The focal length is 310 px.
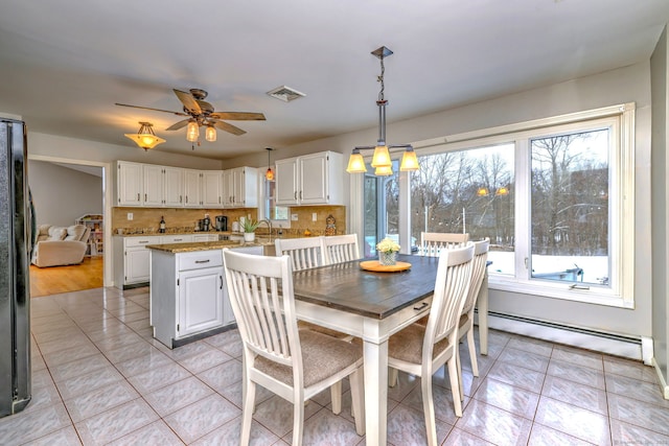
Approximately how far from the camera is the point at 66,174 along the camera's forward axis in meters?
8.89

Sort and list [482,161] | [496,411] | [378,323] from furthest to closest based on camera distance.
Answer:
[482,161] > [496,411] > [378,323]

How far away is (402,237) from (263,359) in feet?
9.01

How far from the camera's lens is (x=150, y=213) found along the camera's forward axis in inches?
221

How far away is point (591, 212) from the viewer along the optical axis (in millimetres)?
2730

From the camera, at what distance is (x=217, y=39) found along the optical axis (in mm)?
2096

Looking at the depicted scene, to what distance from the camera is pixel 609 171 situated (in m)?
2.62

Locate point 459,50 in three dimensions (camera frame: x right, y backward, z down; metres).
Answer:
(0.91, -2.24, -1.26)

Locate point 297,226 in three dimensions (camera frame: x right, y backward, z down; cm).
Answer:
(-63, -520, 5)

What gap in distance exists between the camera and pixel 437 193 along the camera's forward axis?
3.67 m

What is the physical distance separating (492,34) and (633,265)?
2.12 metres

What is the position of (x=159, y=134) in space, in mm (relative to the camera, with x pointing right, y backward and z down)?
(-2509, -4406, -1273)

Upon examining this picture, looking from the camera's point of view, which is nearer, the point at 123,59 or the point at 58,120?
the point at 123,59

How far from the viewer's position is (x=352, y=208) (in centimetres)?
430

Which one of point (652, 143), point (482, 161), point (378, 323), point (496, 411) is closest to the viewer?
point (378, 323)

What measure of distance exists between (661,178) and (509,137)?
4.02 ft

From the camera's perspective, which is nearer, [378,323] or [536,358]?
[378,323]

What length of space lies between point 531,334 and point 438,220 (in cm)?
146

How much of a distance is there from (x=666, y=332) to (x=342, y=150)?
3.67 metres

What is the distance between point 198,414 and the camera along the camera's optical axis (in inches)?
71.7

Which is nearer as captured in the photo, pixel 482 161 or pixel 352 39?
pixel 352 39

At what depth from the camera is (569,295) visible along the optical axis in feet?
9.02

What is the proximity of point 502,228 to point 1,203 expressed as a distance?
394 cm
